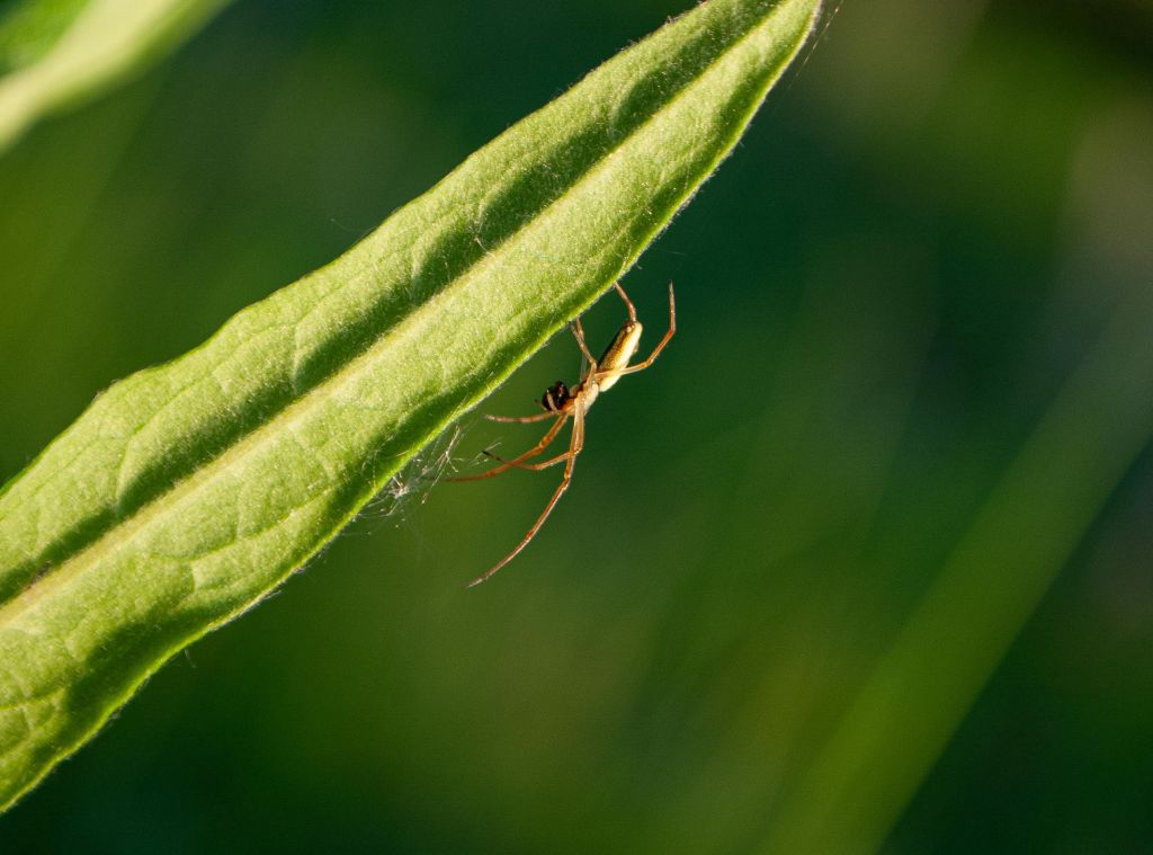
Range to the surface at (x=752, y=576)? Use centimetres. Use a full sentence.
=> The distance from the camera to the surface at (x=752, y=576) is 12.8 cm.
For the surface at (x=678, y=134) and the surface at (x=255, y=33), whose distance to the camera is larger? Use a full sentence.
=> Of the surface at (x=678, y=134) and the surface at (x=255, y=33), the one sitting further away is the surface at (x=255, y=33).
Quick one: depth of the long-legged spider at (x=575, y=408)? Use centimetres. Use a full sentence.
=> The camera depth at the long-legged spider at (x=575, y=408) is 9.8 cm.
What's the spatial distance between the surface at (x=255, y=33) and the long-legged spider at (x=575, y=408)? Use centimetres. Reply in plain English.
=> Straight-line distance, the surface at (x=255, y=33) to the long-legged spider at (x=575, y=408): 4.5 cm.
